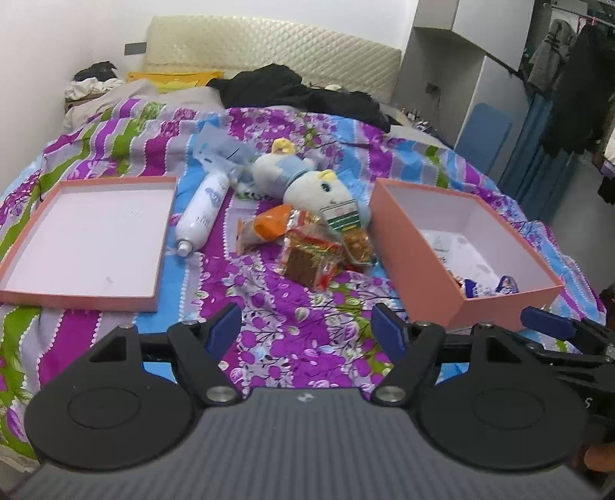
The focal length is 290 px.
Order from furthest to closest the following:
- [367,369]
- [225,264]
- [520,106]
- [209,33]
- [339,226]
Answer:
1. [520,106]
2. [209,33]
3. [339,226]
4. [225,264]
5. [367,369]

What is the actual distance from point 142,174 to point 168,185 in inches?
5.21

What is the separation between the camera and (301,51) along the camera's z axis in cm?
165.4

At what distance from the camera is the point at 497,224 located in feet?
1.866

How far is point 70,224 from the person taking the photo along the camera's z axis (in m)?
0.424

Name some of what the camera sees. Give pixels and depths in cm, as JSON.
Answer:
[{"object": "shallow pink lid", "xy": [88, 296], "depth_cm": 29.3}, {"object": "plush toy", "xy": [307, 180], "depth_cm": 52.9}, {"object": "deep pink box", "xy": [418, 246], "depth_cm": 41.6}, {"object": "white bottle", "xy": [200, 212], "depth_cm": 46.4}]

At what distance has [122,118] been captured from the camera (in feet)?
2.265

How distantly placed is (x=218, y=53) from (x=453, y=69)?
5.720 feet

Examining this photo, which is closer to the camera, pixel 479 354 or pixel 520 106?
pixel 479 354

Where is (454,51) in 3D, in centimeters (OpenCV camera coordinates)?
(116.0, -148.8, 167.0)

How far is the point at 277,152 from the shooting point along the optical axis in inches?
22.65

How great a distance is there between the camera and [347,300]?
1.435 ft

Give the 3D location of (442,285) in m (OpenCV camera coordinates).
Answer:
(0.181, 0.060, 0.353)

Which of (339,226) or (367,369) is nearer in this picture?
(367,369)

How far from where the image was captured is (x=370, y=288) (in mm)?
469

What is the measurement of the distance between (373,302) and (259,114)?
58.6 centimetres

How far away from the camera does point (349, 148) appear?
0.805 metres

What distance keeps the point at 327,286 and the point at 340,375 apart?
0.152 m
